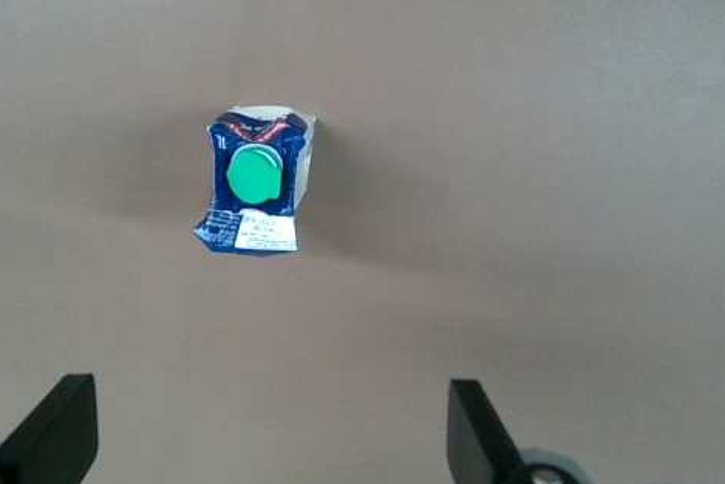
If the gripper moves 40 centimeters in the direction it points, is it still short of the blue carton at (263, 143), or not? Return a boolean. false
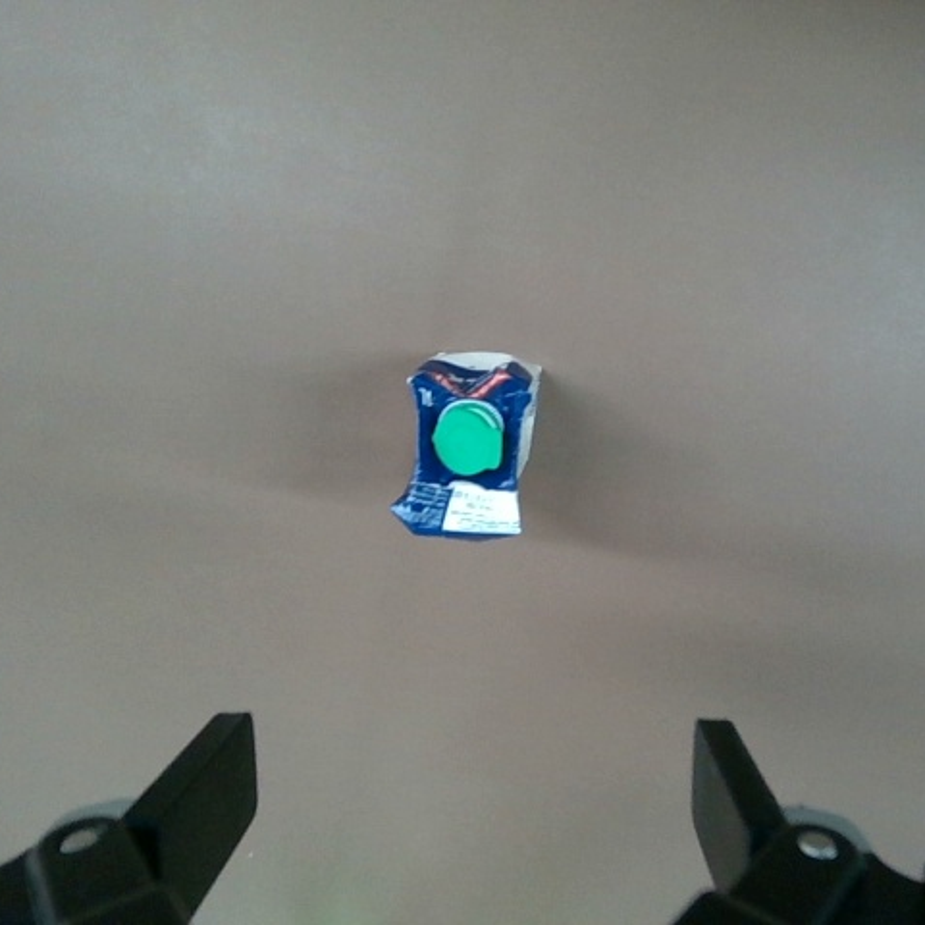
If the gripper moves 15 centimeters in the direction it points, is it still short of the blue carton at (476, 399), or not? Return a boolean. true
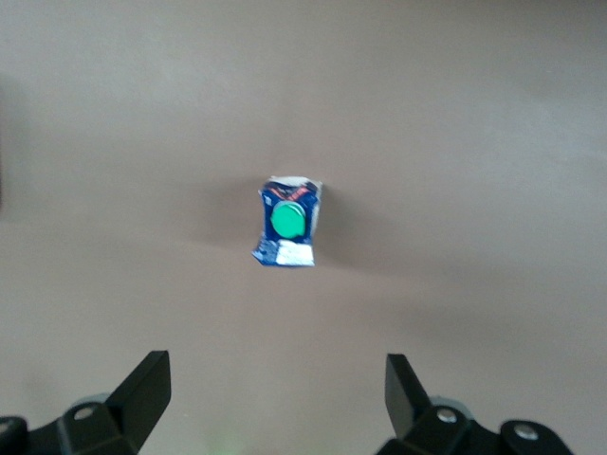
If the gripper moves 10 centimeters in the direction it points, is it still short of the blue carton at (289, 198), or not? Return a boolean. true
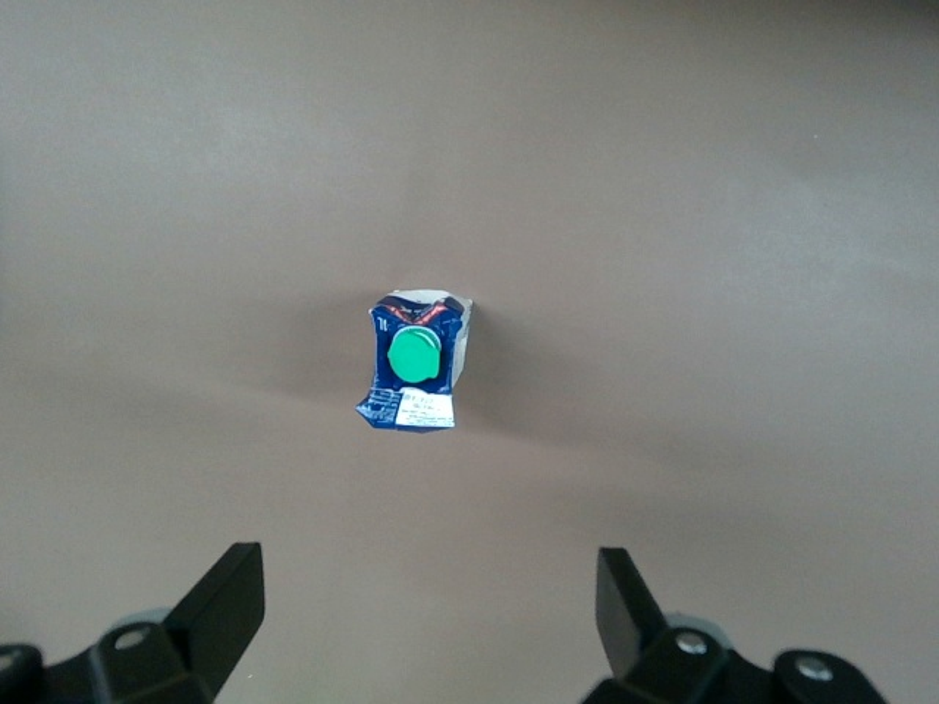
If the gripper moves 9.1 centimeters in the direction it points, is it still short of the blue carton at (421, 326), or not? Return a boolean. true
